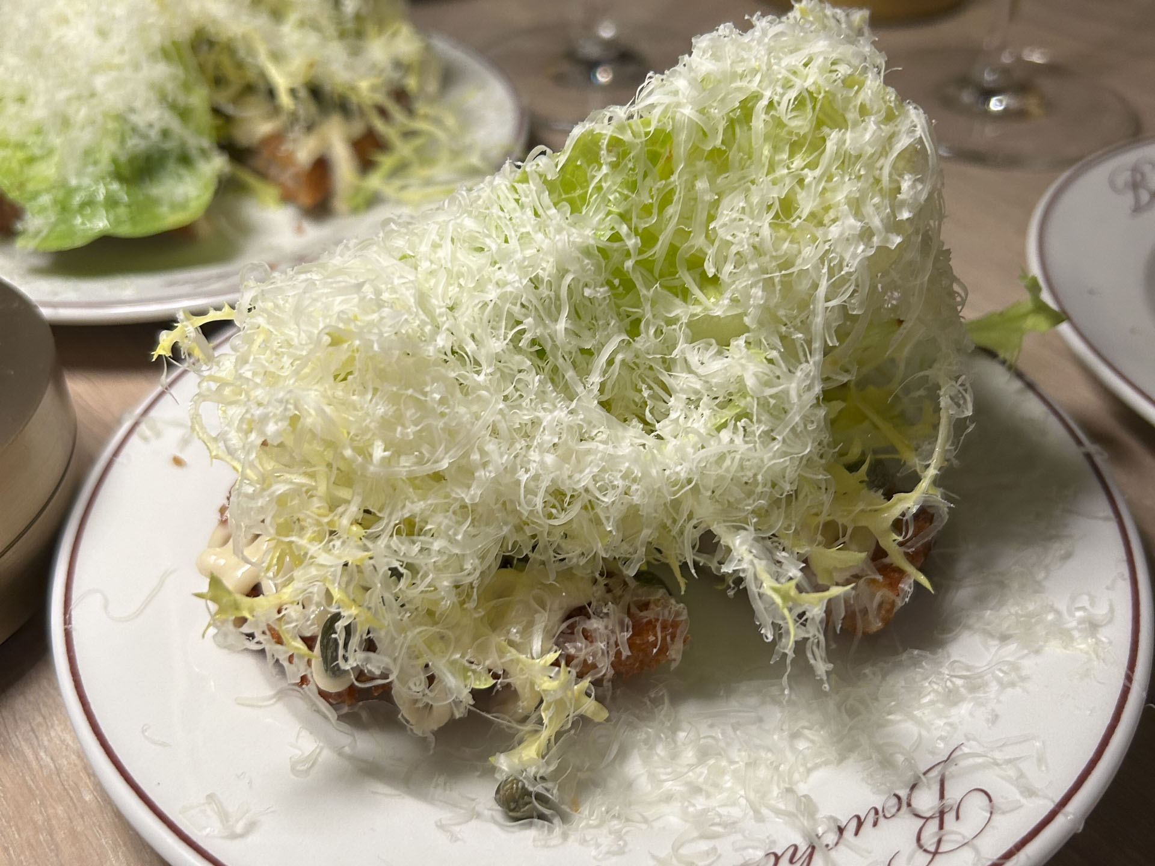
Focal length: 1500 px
Between point 491,139 and point 736,108, the lens is nearest to point 736,108.
The direct distance between point 291,4 and the wine glass base at pixel 1014,111 works out to 8.3 inches.
The range from the camera to the wine glass base at pixel 1014,111 is 17.5 inches.
The actual distance between point 736,108 and point 491,139 is close to 6.3 inches.
